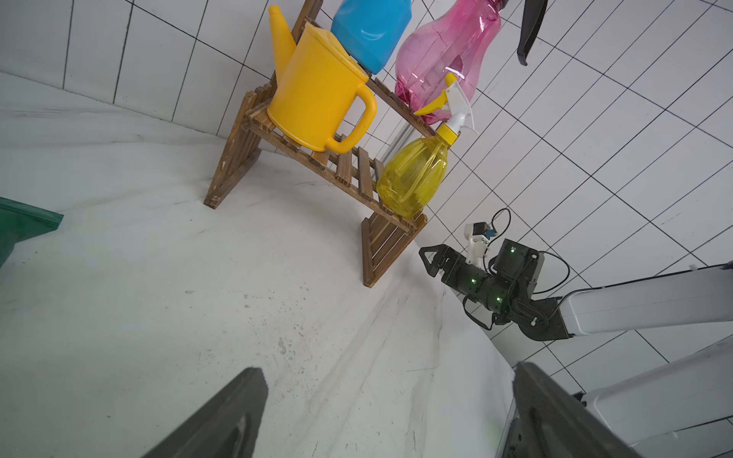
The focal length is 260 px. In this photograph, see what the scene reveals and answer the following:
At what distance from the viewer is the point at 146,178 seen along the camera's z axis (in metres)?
0.333

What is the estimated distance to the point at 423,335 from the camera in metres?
0.498

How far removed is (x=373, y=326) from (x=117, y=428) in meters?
0.301

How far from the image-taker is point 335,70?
0.308 meters

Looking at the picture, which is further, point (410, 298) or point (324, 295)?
point (410, 298)

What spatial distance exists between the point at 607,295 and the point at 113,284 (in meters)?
0.577

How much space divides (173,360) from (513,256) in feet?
1.517

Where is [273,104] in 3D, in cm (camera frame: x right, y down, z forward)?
(-13.8, -15.3, 33.4)

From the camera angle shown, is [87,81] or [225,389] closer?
[225,389]

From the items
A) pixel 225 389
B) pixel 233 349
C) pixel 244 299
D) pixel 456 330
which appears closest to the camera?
pixel 225 389

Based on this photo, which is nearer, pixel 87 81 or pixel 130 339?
pixel 130 339

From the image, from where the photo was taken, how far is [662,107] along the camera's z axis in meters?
0.539

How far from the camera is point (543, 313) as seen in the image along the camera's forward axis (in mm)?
393

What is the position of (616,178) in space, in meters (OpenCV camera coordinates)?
(0.530, -0.109, 0.575)

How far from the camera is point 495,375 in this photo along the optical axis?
573 mm

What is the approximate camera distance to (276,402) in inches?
10.11

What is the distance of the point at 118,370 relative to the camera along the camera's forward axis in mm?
201

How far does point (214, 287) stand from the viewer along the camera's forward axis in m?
0.294

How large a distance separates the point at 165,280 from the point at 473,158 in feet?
2.396

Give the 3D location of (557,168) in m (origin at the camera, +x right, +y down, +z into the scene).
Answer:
(0.440, -0.142, 0.636)

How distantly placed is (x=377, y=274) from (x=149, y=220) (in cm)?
32.5

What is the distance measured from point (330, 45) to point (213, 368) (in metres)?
0.340

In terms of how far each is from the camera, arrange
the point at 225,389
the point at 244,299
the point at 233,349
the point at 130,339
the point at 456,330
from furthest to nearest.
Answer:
the point at 456,330, the point at 244,299, the point at 233,349, the point at 130,339, the point at 225,389
